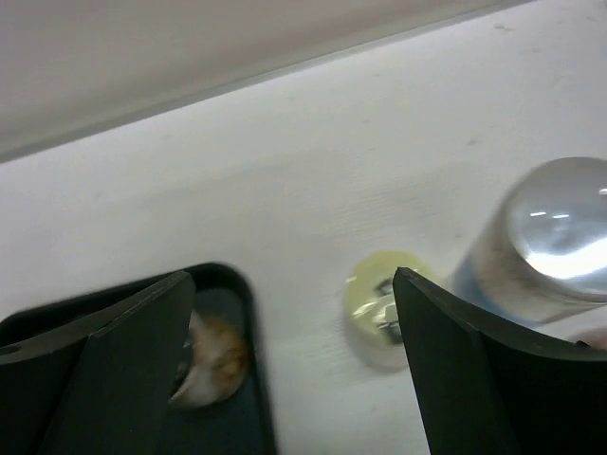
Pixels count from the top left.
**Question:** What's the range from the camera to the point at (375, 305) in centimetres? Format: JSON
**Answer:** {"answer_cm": 18.3}

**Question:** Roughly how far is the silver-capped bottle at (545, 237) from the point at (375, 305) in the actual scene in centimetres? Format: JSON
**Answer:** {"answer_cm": 8.0}

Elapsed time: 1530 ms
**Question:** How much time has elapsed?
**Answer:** The elapsed time is 1530 ms.

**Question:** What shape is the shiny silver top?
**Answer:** The shiny silver top is round.

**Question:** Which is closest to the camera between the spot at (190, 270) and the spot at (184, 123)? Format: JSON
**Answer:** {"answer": "spot at (190, 270)"}

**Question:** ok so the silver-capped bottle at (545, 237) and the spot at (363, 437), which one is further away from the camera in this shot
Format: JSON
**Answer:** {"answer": "spot at (363, 437)"}

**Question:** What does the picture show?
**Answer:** A blurry close view of a white surface with a dark tray, a small pale yellow object and a shiny silver-topped container, with black gripper fingers in front.

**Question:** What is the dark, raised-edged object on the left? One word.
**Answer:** Tray

